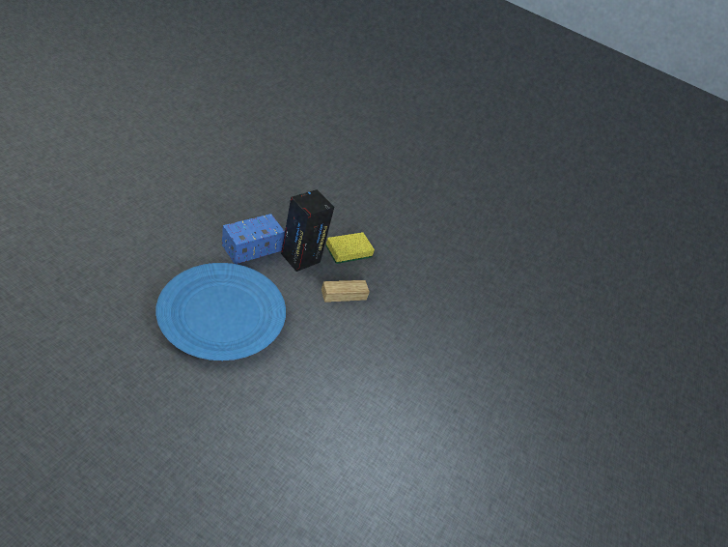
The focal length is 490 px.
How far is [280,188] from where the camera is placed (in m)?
1.43

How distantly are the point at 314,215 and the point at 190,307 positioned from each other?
0.34 m

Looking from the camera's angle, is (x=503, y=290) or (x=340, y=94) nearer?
(x=503, y=290)

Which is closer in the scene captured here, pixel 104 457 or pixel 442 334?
pixel 104 457

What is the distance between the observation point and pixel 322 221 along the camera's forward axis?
3.750 ft

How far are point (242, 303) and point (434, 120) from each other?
3.996 ft

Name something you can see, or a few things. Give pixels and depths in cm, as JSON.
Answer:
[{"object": "plate", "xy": [220, 311], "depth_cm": 107.7}, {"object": "box", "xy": [306, 229], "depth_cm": 112.2}, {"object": "block", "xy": [345, 291], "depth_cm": 116.9}, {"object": "sponge", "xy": [350, 247], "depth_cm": 128.2}]

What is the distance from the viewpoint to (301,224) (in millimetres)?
1124

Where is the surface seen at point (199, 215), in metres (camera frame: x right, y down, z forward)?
(-0.424, -0.151, 1.272)

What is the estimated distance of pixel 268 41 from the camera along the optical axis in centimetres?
208.3

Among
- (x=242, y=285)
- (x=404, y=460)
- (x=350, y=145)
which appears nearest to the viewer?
(x=404, y=460)

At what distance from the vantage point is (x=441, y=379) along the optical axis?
1102mm

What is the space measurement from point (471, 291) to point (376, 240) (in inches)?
11.68

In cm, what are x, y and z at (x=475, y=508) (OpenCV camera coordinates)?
(20.9, 44.0, 91.7)

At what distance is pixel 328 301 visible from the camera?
1173 millimetres

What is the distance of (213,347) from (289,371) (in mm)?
161

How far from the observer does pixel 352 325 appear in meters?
1.15

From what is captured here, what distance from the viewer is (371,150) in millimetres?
1691
